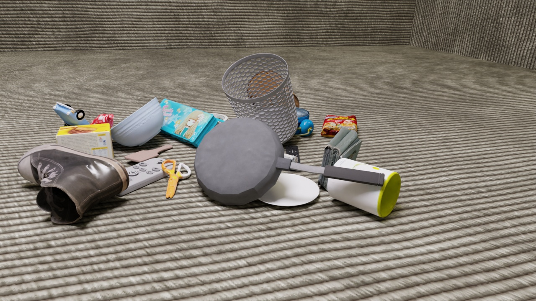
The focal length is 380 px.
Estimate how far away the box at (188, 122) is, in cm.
105.4
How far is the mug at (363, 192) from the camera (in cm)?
69.7
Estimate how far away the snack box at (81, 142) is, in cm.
84.8
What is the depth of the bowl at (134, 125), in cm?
95.6
